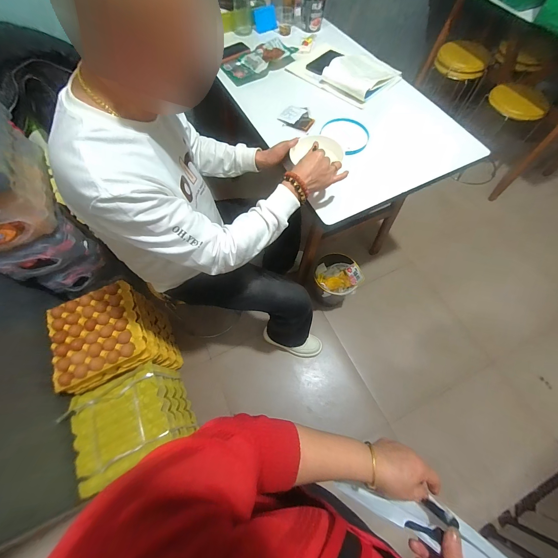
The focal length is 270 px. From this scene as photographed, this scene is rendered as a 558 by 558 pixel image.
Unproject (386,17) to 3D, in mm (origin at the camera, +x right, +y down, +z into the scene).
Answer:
(617, -1509, 1529)

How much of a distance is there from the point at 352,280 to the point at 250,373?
2.126 feet

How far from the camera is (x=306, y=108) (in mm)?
909

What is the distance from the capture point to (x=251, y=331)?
131.8cm

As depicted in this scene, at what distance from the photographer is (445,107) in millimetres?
1803

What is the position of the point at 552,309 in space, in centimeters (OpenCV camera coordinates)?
(136.6, 15.2, 136.9)

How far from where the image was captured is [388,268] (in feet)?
5.086

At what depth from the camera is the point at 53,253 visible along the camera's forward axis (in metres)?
0.911

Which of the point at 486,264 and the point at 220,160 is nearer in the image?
the point at 220,160

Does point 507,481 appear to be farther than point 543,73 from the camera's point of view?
No

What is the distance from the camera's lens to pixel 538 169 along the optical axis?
1.784 meters

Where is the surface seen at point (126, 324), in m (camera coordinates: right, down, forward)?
(-0.538, 0.160, 0.931)

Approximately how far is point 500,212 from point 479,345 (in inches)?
35.30

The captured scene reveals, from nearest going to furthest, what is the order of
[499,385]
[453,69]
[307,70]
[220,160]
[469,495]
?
[220,160]
[307,70]
[469,495]
[499,385]
[453,69]

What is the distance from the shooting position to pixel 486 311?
1.389 metres

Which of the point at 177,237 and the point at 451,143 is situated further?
the point at 451,143

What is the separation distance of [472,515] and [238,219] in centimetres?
150.0

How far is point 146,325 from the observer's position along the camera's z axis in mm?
1028

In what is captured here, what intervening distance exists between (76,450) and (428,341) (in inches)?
61.77

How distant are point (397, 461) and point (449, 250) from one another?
1.438 meters

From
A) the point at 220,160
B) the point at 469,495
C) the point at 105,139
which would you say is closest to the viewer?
the point at 105,139

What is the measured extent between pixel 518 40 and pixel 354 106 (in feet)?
5.158

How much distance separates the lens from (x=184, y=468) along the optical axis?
0.208 m
